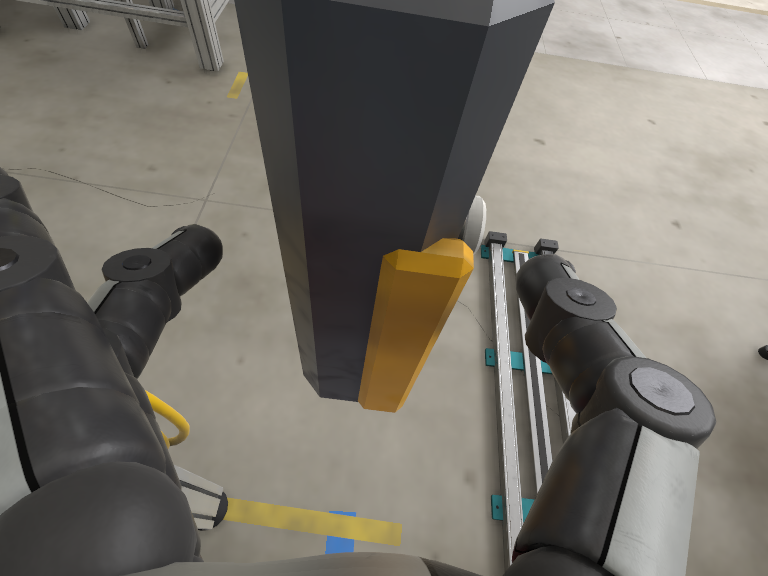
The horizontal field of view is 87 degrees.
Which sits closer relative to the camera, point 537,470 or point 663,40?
point 537,470

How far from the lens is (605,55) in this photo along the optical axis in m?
2.483

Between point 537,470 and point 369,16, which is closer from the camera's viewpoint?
point 369,16

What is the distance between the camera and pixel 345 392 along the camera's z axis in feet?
0.732

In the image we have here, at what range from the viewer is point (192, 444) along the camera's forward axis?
1.111 metres

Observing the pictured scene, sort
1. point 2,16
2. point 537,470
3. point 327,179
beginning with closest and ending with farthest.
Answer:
point 327,179
point 537,470
point 2,16

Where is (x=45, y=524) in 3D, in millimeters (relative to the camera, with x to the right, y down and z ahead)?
(-30, 21, 36)

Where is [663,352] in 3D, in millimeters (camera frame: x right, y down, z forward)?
(976, 225, 1419)

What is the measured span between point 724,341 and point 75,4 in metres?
2.999

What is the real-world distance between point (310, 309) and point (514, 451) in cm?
117.1

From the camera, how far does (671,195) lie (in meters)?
1.862

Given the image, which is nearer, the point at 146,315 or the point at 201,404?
the point at 146,315

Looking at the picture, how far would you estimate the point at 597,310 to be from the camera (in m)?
0.110

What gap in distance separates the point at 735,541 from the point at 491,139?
158.3 centimetres

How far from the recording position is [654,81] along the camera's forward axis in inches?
93.74

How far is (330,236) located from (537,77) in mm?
2606

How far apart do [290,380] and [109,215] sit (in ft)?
3.065

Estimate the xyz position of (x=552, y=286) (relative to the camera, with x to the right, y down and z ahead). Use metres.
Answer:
(0.049, 0.000, 0.117)

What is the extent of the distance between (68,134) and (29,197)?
35.3 centimetres

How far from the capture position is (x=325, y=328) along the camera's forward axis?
157 millimetres

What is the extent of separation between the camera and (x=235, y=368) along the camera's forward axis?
1.233 meters

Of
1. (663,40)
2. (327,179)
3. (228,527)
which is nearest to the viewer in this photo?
(327,179)

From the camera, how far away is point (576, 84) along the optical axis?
2276 mm
